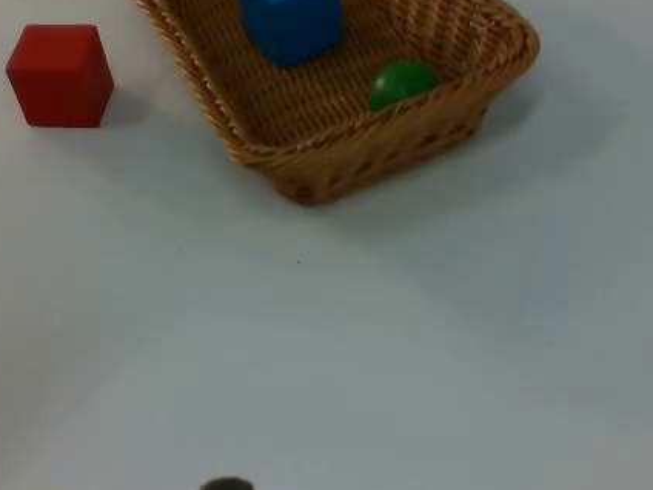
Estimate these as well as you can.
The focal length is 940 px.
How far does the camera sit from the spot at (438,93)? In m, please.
I'd estimate 0.520 m.
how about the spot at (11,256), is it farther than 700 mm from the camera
No
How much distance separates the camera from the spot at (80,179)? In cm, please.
Estimated at 59.1 cm.
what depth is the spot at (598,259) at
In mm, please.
About 516 mm.
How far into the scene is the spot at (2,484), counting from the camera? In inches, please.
Roughly 17.4 in.
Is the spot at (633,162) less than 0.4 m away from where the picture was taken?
No
